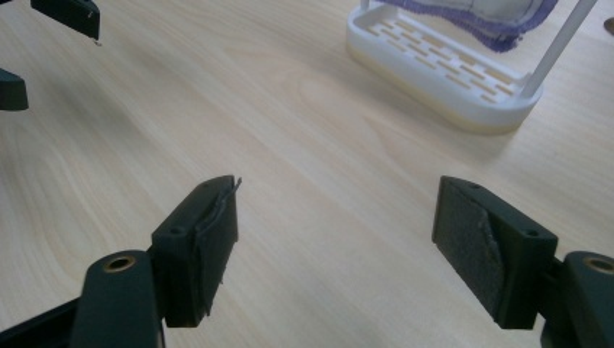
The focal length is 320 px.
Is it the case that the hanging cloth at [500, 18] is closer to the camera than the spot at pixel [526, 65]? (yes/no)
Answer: Yes.
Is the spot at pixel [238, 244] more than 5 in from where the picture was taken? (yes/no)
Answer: Yes.
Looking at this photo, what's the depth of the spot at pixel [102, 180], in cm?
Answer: Maybe 21.6 cm.
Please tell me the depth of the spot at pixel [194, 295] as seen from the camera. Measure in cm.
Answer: Around 6.9 cm.
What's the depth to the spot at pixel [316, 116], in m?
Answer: It's about 0.242 m away.
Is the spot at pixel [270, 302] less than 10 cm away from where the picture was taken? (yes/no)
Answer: No.
